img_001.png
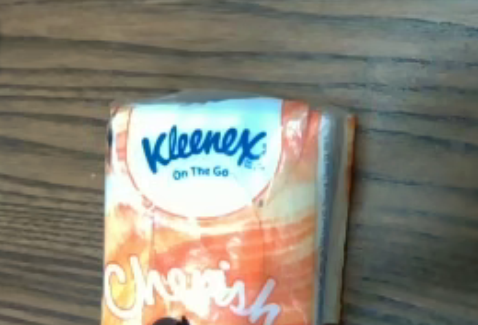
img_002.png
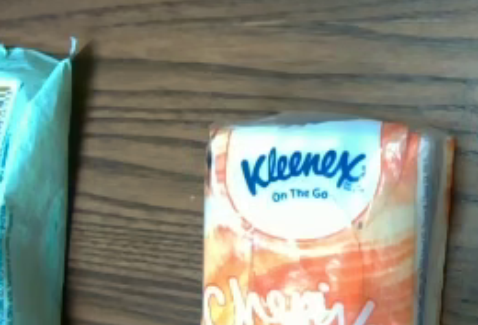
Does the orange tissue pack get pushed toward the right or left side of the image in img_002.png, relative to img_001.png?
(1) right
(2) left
(1)
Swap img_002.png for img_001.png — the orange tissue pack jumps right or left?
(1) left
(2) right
(1)
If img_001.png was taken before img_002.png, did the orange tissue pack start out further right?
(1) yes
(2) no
(2)
